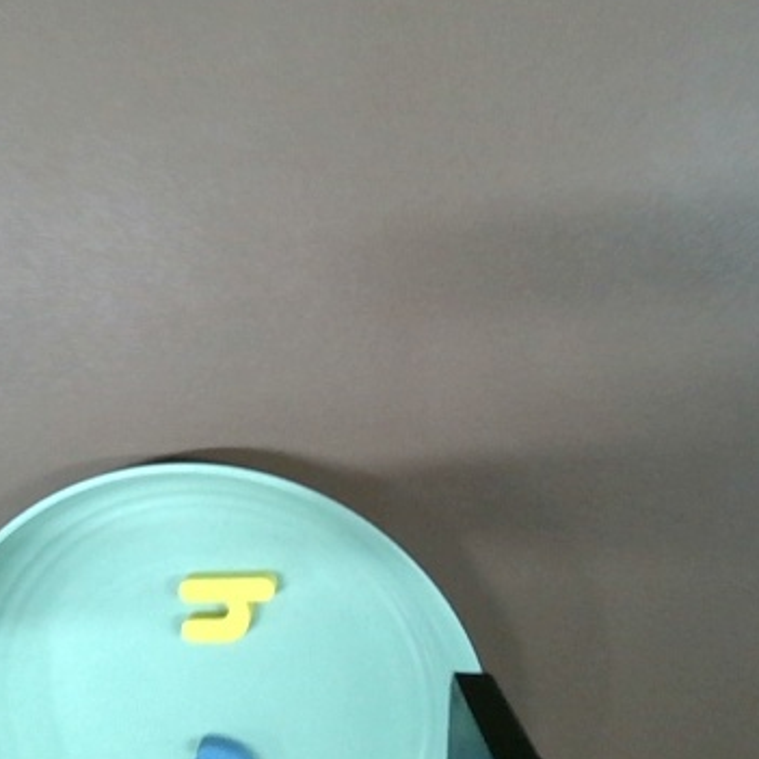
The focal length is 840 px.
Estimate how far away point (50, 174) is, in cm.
28.8
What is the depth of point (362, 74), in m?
0.272
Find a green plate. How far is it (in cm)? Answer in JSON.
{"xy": [89, 706], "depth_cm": 31.3}
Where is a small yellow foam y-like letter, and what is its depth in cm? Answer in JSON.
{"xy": [234, 591], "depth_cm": 29.3}
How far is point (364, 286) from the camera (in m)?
0.282
